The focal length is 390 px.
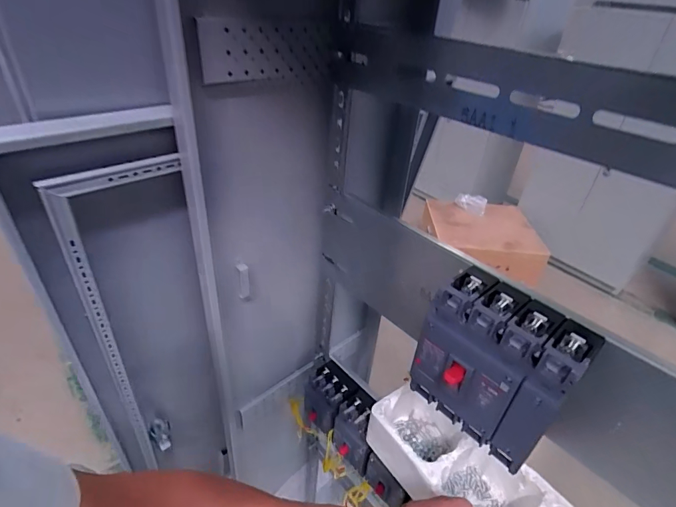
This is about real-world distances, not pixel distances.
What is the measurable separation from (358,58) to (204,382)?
2.567 feet

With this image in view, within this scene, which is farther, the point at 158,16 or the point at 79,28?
the point at 79,28

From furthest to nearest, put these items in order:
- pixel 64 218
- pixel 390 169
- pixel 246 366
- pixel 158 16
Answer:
pixel 246 366, pixel 390 169, pixel 64 218, pixel 158 16

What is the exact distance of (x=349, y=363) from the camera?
90.0cm

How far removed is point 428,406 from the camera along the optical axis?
2.112ft

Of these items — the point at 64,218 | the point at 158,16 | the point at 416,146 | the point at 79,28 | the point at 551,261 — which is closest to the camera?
the point at 158,16

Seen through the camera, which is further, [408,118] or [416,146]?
[416,146]

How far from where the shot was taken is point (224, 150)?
55.4cm

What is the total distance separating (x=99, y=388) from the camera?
0.616m

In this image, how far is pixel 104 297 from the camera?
487mm

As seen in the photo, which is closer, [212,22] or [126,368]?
[212,22]

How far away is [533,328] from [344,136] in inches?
13.52

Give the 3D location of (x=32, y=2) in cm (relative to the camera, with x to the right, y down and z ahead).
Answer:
(-37.3, -30.6, 47.6)

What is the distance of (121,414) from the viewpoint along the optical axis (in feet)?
2.219

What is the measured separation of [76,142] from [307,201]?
376 mm

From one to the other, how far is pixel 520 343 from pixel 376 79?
13.75 inches

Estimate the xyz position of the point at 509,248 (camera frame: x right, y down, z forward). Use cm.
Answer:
(98.5, -2.9, 224.0)

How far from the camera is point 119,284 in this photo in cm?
48.7

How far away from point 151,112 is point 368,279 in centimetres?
36.8

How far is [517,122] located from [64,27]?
51.2cm

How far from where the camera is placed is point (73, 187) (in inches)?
15.04

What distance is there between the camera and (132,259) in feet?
1.577

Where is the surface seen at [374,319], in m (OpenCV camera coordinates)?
(0.081, 0.147, 0.877)
